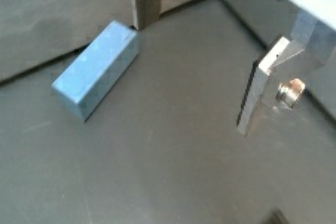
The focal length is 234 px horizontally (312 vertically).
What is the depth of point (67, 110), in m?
0.26
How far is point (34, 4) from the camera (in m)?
0.28
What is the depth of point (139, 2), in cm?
16.2
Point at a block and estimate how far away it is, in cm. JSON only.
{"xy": [97, 69], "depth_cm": 25.8}
